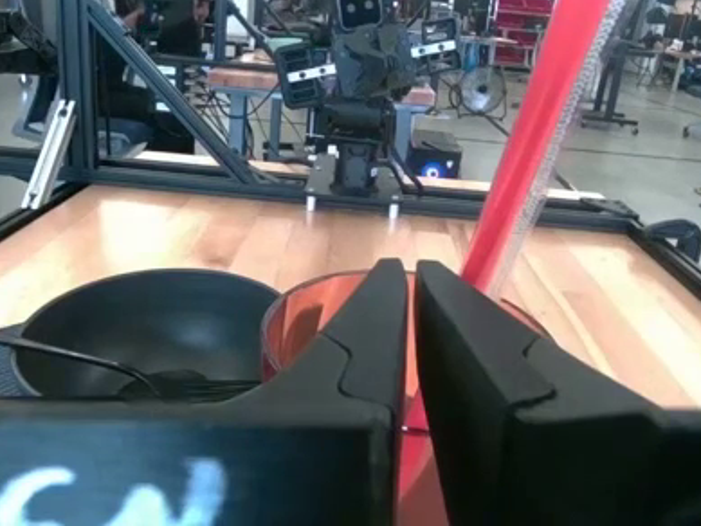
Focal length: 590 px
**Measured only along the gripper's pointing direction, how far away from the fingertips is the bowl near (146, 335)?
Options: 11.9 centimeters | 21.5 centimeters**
21.5 centimeters

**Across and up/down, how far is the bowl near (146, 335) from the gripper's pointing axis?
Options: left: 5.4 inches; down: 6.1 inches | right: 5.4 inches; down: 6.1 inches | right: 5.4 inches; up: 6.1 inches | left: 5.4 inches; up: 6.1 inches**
left: 5.4 inches; down: 6.1 inches

